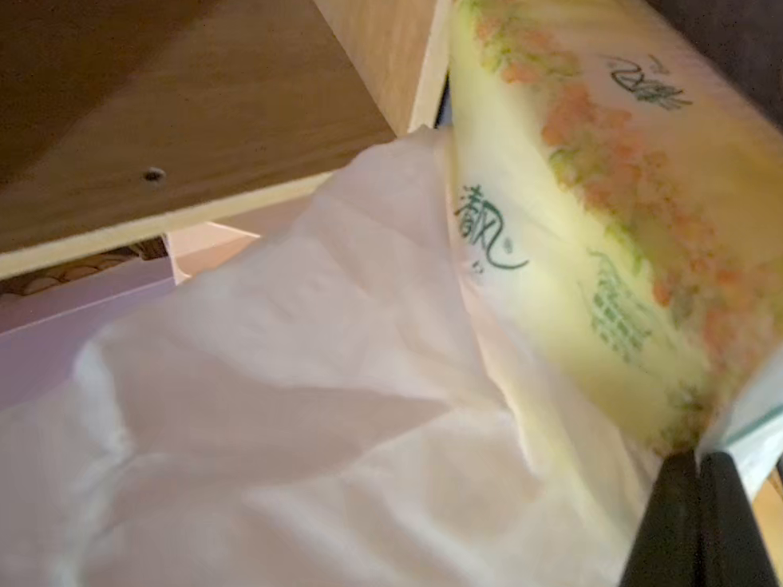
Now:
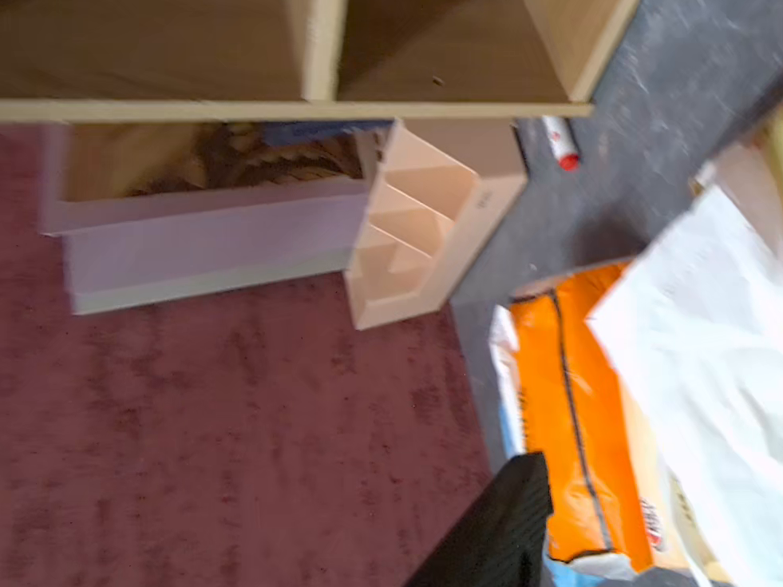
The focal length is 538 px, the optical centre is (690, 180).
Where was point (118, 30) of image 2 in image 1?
out of view
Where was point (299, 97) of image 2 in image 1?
out of view
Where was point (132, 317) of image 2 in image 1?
out of view
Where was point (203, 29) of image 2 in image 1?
out of view
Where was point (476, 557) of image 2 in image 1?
on the gripper
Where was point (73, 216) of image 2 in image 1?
out of view
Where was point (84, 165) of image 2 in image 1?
out of view
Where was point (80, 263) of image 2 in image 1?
out of view
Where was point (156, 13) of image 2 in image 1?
out of view
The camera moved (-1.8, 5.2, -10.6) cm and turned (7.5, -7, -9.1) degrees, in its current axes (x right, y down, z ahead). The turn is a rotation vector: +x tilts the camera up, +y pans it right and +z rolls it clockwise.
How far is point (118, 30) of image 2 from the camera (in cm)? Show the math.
Same point in image 1: out of view, so can't triangulate
Estimated depth ≈ 24.6 cm
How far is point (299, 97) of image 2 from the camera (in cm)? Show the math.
Same point in image 1: out of view, so can't triangulate
Estimated depth ≈ 27.4 cm
